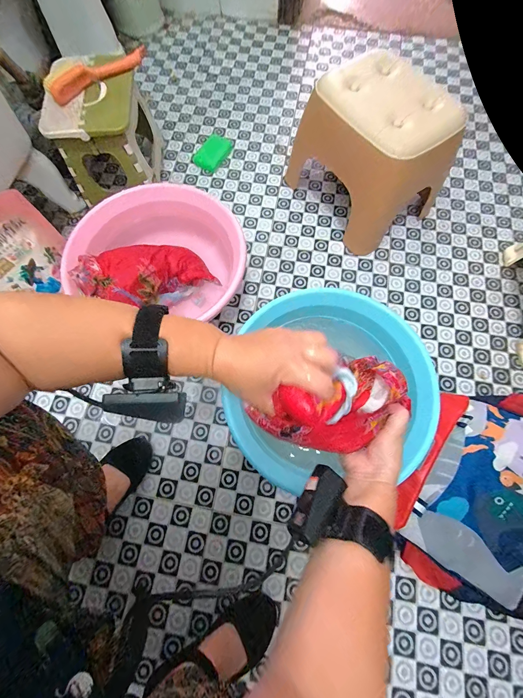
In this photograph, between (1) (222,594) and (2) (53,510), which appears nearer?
(2) (53,510)

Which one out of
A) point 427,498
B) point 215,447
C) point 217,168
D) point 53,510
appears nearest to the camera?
point 53,510

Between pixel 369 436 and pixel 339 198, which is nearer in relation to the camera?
pixel 369 436

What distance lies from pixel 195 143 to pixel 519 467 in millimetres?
1044

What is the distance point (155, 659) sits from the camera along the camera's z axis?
1.512 feet

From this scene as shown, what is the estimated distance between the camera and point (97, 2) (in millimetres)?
878

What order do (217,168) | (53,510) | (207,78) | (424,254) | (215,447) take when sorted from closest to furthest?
(53,510) < (215,447) < (424,254) < (217,168) < (207,78)

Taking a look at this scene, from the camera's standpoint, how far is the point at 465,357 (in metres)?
0.608

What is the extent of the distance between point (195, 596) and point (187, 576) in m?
0.034

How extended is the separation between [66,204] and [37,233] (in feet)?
0.853

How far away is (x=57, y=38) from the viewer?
0.935 metres

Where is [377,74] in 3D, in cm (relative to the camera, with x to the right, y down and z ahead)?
(23.2, -54.8, 55.7)

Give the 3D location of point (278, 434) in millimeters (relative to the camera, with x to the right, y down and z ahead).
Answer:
(17, 86, 279)

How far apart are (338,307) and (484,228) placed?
0.524 metres

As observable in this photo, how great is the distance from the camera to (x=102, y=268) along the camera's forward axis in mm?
510

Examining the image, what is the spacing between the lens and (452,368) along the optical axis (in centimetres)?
60.1

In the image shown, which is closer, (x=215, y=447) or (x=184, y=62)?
(x=215, y=447)

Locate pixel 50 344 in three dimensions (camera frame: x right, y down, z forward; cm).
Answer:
(-15.7, -0.3, 20.8)

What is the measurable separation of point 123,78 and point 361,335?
0.744 meters

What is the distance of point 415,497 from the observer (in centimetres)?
44.9

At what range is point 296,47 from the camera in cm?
95.3

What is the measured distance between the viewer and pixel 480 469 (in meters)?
0.440

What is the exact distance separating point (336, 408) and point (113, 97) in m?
0.772
